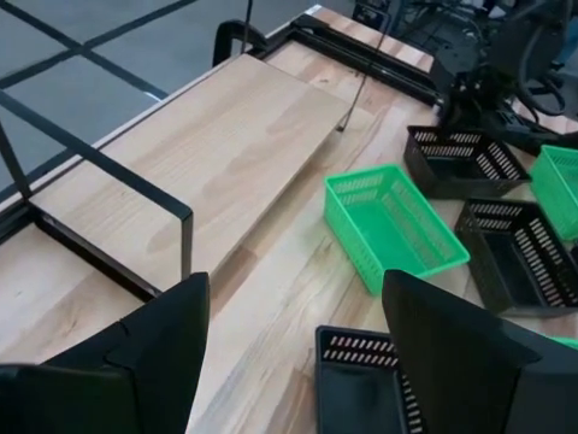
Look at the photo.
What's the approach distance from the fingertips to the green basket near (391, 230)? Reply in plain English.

I'd say 38.2 cm.

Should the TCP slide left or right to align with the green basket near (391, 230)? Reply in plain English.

I'm going with right.

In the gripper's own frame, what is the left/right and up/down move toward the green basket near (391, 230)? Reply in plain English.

Move 16.2 cm right and 13.2 cm down.

